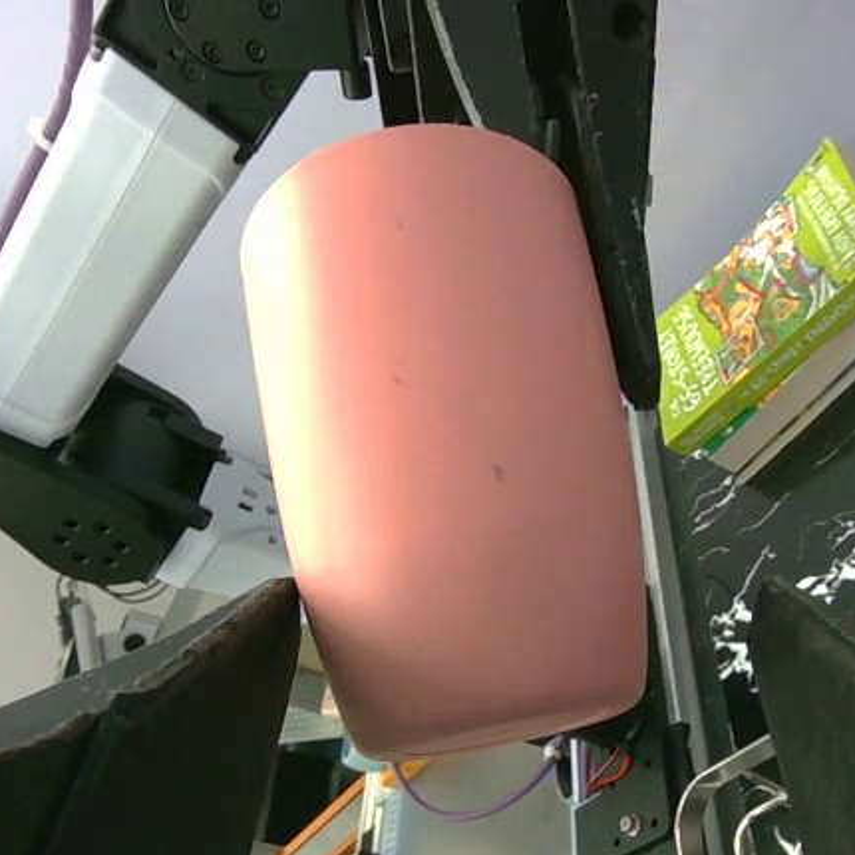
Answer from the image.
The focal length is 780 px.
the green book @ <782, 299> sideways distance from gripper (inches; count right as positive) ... +6.6
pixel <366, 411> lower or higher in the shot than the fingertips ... higher
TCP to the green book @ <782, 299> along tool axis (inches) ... 13.2
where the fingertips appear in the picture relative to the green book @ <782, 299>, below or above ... below
